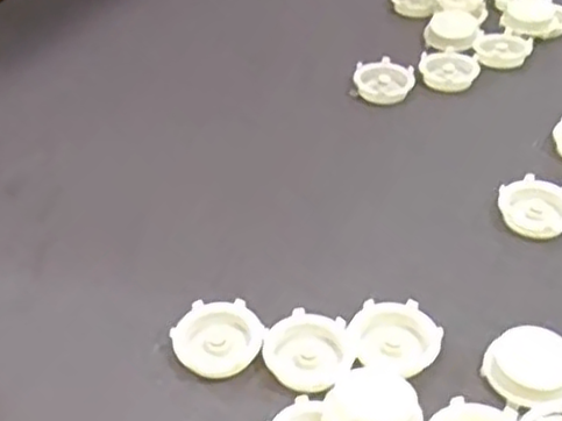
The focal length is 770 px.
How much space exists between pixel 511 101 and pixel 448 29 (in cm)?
13.9

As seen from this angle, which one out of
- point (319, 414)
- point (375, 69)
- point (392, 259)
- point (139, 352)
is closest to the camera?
point (319, 414)

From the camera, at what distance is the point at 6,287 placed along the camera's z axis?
570 mm

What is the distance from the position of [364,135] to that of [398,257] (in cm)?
16.6

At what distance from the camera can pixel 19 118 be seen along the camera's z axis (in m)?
0.73

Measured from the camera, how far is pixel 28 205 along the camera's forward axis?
63.6 centimetres

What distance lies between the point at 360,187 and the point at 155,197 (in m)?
0.17

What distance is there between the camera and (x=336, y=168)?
0.68 metres

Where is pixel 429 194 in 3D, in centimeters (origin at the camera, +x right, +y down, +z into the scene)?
(12.4, -1.3, 64.7)

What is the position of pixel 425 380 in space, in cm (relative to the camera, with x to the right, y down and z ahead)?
(9.4, 11.1, 50.3)

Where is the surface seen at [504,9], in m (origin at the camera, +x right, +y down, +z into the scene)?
(0.251, -0.225, 0.874)

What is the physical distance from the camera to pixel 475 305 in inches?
21.48

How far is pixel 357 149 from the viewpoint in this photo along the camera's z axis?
702 mm

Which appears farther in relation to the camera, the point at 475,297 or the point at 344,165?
the point at 344,165

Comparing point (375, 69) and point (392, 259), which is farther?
point (375, 69)

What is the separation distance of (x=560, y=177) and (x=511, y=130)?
0.270 feet

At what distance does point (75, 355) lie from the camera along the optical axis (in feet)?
1.72

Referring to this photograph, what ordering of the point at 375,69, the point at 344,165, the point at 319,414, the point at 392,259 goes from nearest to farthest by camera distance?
the point at 319,414 < the point at 392,259 < the point at 344,165 < the point at 375,69

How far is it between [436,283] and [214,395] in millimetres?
184

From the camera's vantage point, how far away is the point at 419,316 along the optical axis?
0.52 metres

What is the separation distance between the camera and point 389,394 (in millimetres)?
471

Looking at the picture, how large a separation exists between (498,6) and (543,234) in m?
0.38

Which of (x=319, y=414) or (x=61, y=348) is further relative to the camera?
(x=61, y=348)
